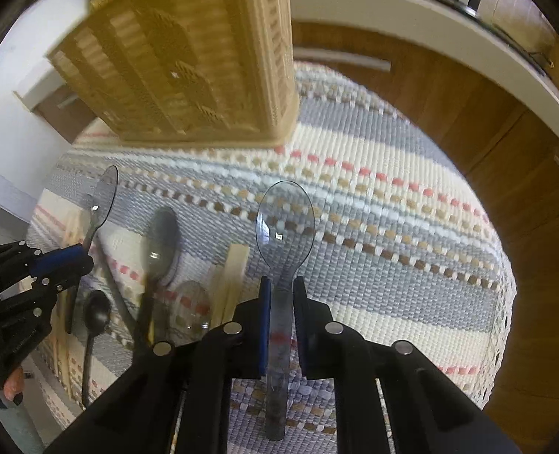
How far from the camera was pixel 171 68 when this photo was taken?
0.096 m

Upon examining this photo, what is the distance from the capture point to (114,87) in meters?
0.106

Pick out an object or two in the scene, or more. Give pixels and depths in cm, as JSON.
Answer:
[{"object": "basket", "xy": [195, 65], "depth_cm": 9.4}]

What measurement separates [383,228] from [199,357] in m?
0.130

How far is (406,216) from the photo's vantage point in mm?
140

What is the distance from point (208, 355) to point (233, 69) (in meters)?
0.132

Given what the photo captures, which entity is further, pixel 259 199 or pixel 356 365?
pixel 259 199

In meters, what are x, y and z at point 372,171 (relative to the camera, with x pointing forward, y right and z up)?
(0.153, 0.068, 0.041)

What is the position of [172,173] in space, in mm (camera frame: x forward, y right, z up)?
(170, -89, 44)

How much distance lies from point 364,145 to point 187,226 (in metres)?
0.146

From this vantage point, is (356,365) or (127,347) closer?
(356,365)

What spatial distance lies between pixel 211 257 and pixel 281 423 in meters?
0.124

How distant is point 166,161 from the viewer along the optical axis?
6.89 inches

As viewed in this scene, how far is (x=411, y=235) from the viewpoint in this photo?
0.136 metres

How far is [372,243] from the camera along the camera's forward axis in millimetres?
138

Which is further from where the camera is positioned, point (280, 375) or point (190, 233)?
point (190, 233)

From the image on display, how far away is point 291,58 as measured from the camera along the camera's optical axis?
0.419 feet

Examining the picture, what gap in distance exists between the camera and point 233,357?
0.068m
